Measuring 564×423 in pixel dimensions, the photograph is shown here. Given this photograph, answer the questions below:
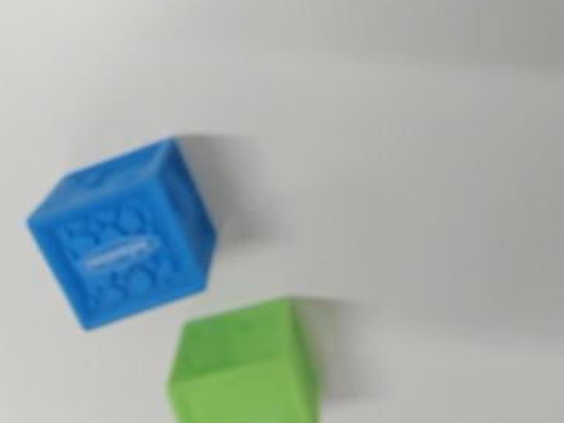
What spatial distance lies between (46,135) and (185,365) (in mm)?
119

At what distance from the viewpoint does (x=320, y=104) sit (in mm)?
338

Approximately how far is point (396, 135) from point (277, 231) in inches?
2.80

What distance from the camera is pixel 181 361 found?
1.148 ft

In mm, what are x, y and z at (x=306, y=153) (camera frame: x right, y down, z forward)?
(11, -26, 347)

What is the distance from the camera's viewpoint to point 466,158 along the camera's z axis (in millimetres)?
346

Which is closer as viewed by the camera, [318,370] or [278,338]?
[278,338]

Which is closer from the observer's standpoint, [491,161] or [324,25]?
[324,25]

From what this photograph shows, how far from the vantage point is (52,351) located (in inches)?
15.22

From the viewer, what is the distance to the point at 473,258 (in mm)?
364

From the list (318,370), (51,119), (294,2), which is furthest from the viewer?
(318,370)

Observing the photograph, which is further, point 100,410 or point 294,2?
point 100,410

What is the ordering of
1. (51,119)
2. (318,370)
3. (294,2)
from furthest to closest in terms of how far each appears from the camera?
(318,370)
(51,119)
(294,2)

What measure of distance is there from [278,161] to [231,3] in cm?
7.3

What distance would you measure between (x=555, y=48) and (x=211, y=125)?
153 millimetres

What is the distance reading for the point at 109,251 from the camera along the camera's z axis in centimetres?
31.0

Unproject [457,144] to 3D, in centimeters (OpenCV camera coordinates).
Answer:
(7.9, -3.0, 34.3)

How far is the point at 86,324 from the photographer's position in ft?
1.06

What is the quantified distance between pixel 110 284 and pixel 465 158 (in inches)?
6.42

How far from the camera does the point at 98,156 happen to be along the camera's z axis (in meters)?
0.35

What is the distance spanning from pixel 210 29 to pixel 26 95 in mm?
86

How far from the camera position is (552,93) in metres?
0.33

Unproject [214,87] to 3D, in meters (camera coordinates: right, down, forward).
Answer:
(-0.029, -0.054, 0.337)
